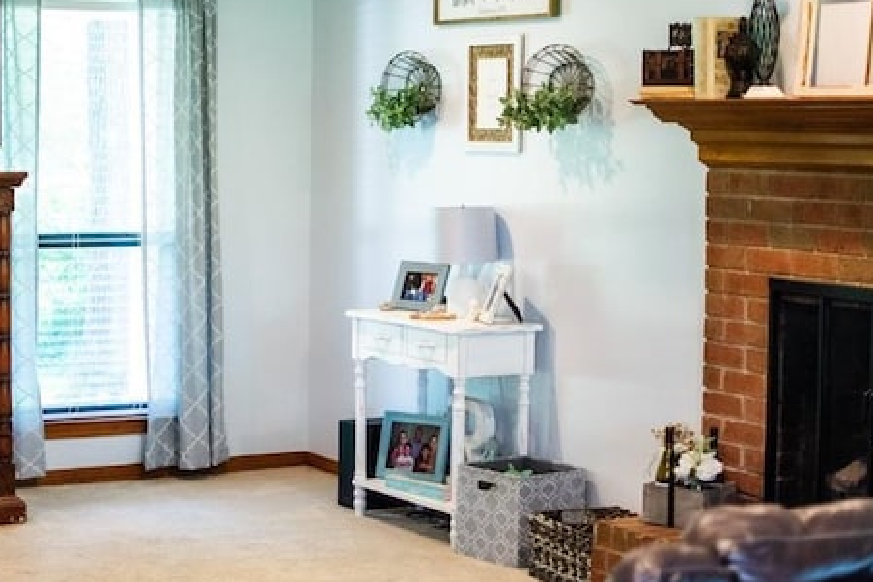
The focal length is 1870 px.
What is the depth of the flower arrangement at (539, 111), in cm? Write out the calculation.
Edges: (501, 101), (586, 110)
True size ≈ 31.1 cm
Size in pixels = √((586 - 501)² + (110 - 101)²) = 85 px
Distance from the camera = focal length · true size / size in pixels = 1870 · 31.1 / 85 = 684.2 cm
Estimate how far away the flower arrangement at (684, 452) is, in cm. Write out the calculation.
Edges: (653, 470), (725, 469)
True size ≈ 22.9 cm
Size in pixels = √((725 - 653)² + (470 - 469)²) = 72 px
Distance from the camera = focal length · true size / size in pixels = 1870 · 22.9 / 72 = 594.8 cm
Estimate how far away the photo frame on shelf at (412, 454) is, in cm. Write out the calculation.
Edges: (412, 412), (412, 491)
True size ≈ 30.6 cm
Size in pixels = 491 - 412 = 79 px
Distance from the camera = focal length · true size / size in pixels = 1870 · 30.6 / 79 = 724.3 cm
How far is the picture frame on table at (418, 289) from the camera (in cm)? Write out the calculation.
Edges: (388, 306), (449, 265)
True size ≈ 29.0 cm
Size in pixels = √((449 - 388)² + (306 - 265)²) = 73 px
Distance from the camera = focal length · true size / size in pixels = 1870 · 29.0 / 73 = 742.9 cm
